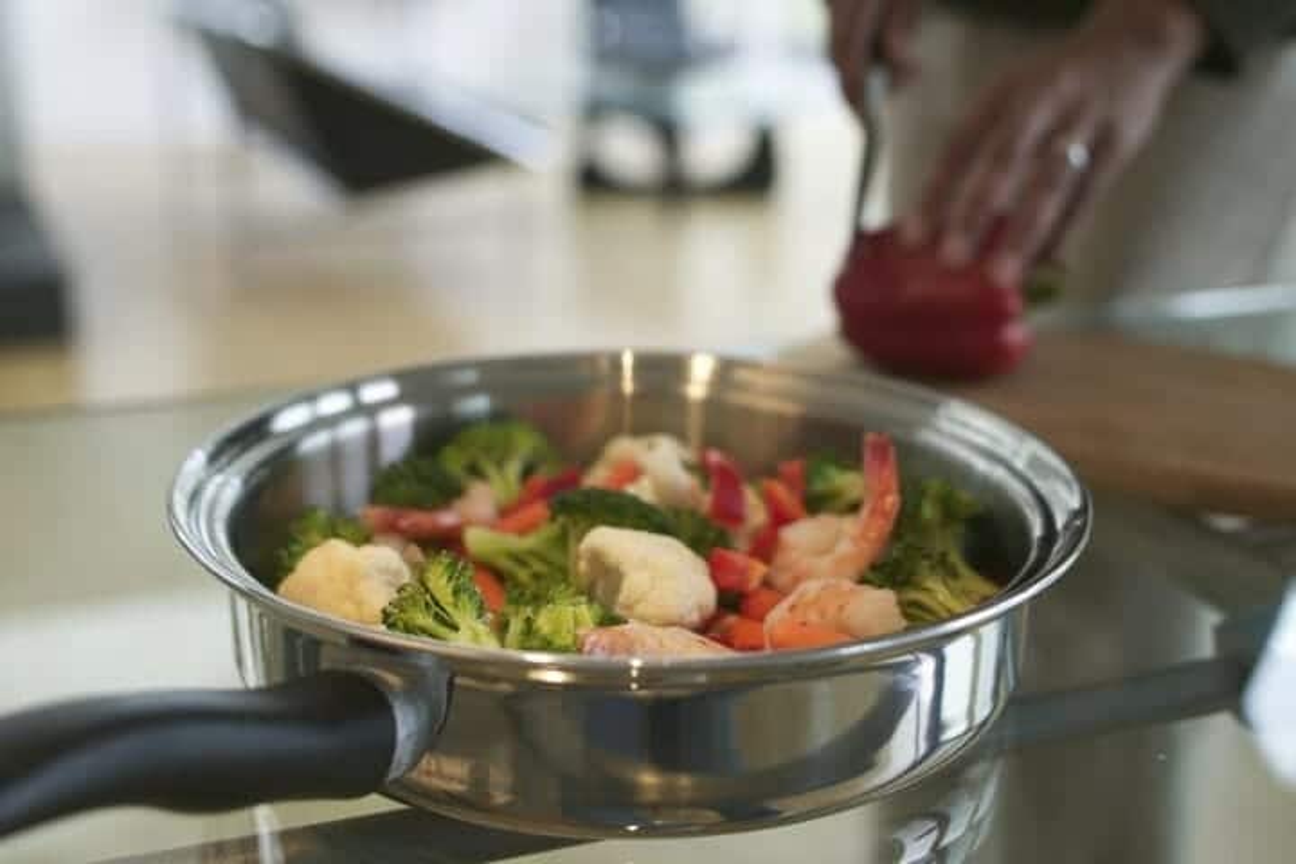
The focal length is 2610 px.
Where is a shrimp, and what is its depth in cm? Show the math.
Position in the image: (843, 531)
Edges: (783, 591), (897, 467)
Apparent size = sqrt((897 - 783)^2 + (591 - 467)^2) = 168 px
True size ≈ 5.6 cm
Distance = focal length * true size / apparent size = 2610 * 5.6 / 168 = 87.0 cm
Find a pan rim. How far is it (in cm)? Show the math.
Position in the image: (629, 672)
Edges: (175, 535), (1082, 549)
Apparent size = sqrt((1082 - 175)^2 + (549 - 535)^2) = 907 px
True size ≈ 25.1 cm
Distance = focal length * true size / apparent size = 2610 * 25.1 / 907 = 72.2 cm
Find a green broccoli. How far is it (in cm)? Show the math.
Position in the image: (931, 555)
Edges: (931, 620), (933, 481)
Apparent size = sqrt((933 - 931)^2 + (620 - 481)^2) = 139 px
True size ≈ 4.5 cm
Distance = focal length * true size / apparent size = 2610 * 4.5 / 139 = 84.5 cm
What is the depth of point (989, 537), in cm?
89.4
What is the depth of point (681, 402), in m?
0.980
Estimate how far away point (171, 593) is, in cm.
94.4
